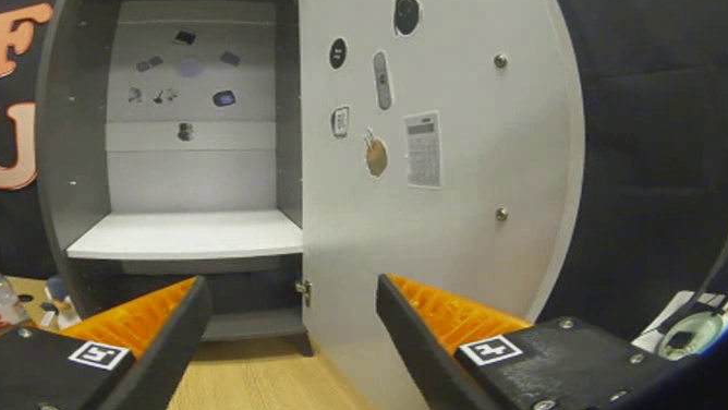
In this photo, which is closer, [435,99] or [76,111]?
[435,99]

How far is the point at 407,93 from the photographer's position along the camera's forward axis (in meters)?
0.258

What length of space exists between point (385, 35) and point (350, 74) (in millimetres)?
80

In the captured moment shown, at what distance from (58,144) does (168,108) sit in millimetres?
336

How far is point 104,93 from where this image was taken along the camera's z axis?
57.7 centimetres

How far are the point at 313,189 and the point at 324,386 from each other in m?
0.419

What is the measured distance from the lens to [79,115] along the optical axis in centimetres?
46.2

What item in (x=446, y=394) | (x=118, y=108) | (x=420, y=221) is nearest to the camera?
(x=446, y=394)

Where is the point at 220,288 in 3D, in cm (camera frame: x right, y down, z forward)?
(-35.0, 25.3, 81.3)

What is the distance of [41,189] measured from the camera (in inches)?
14.37

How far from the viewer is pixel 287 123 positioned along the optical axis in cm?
70.5

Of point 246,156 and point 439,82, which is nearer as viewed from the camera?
point 439,82

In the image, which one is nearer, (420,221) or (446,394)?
(446,394)

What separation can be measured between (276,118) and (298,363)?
63.5 cm

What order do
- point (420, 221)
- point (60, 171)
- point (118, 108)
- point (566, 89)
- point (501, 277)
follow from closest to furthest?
point (566, 89) < point (501, 277) < point (420, 221) < point (60, 171) < point (118, 108)

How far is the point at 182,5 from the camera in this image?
0.641m

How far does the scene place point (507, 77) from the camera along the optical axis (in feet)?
0.551

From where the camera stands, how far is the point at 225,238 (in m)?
0.591

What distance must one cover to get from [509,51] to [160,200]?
0.818 m

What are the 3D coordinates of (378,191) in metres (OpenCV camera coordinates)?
(0.014, -0.014, 0.319)

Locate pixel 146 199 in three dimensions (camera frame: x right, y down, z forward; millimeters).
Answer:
(-521, 0, 726)

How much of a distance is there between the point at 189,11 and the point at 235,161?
46.0cm

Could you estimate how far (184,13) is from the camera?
0.649 m
